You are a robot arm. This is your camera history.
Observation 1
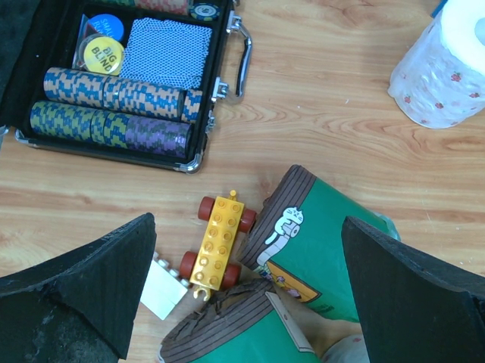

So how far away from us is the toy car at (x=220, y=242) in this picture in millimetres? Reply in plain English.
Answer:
The toy car at (x=220, y=242) lies at roughly 349 millimetres from the camera.
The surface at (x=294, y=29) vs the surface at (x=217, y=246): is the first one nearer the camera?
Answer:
no
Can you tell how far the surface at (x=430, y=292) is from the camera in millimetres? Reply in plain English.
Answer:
The camera sees the surface at (x=430, y=292) at a depth of 79 millimetres.
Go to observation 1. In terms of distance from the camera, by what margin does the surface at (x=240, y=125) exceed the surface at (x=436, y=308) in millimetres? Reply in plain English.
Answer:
Subtracting the depth of the surface at (x=436, y=308) from that of the surface at (x=240, y=125) gives 335 millimetres.
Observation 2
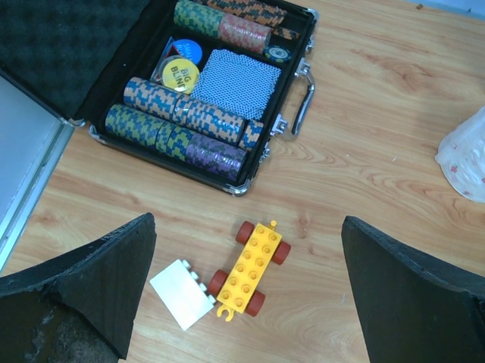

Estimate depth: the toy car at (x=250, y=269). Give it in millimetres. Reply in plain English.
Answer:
The distance between the lens and the toy car at (x=250, y=269) is 358 millimetres.
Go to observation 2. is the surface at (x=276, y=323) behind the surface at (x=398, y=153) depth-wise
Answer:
no
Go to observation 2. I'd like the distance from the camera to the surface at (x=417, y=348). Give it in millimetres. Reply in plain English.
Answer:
From the look of it, the surface at (x=417, y=348) is 85 millimetres from the camera.
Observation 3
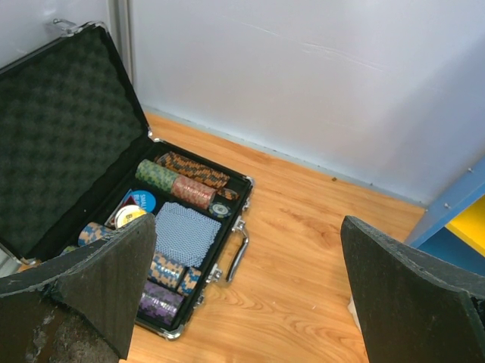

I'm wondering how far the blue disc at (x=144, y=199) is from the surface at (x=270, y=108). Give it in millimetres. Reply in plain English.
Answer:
The 3D distance between the surface at (x=270, y=108) and the blue disc at (x=144, y=199) comes to 299 millimetres.
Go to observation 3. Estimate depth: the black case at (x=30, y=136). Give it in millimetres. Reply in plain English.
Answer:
The distance from the camera to the black case at (x=30, y=136) is 417 millimetres.
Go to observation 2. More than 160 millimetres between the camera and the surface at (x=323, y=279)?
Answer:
yes
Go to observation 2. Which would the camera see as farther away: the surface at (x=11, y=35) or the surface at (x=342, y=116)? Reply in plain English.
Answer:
As for the surface at (x=11, y=35) and the surface at (x=342, y=116), the farther away is the surface at (x=342, y=116).
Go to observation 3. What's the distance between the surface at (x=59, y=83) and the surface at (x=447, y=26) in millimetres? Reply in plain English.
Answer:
The distance separating the surface at (x=59, y=83) and the surface at (x=447, y=26) is roughly 553 millimetres.
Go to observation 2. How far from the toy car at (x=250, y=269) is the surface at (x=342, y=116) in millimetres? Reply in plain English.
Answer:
A straight line from the surface at (x=342, y=116) to the toy car at (x=250, y=269) would be 251 millimetres long.
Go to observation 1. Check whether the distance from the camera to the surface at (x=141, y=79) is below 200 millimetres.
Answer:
no
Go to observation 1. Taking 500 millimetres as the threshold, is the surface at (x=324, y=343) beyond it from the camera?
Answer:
no
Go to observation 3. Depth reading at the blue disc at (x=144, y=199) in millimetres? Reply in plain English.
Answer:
The blue disc at (x=144, y=199) is at a depth of 546 millimetres.
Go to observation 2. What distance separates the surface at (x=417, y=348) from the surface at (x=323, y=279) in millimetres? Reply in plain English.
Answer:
From the surface at (x=417, y=348) to the surface at (x=323, y=279) it is 311 millimetres.
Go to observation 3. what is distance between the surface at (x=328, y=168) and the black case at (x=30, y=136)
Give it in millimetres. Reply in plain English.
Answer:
Measured point to point, the surface at (x=328, y=168) and the black case at (x=30, y=136) are 543 millimetres apart.
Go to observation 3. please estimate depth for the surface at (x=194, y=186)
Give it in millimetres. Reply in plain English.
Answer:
The distance from the camera to the surface at (x=194, y=186) comes out to 552 millimetres.
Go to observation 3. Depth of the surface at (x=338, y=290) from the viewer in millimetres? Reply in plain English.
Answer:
Measured from the camera, the surface at (x=338, y=290) is 532 millimetres away.
